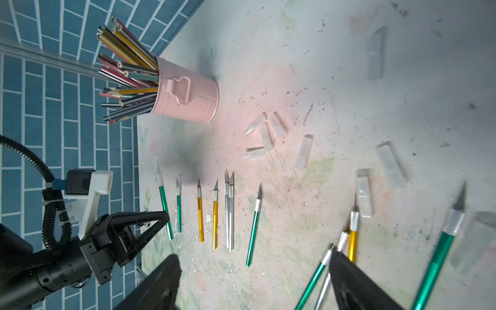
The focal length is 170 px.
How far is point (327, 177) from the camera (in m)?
0.219
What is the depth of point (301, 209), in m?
0.243
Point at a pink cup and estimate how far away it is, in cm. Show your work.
Position in the image: (186, 100)
Edges: (158, 86), (219, 98)
Span in pixels = sqrt((219 - 158)^2 + (98 - 86)^2) = 62 px
Real span: about 11.4 cm
Distance = focal length * real span / span in pixels = 170 * 11.4 / 62 = 31.3 cm
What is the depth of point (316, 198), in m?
0.229
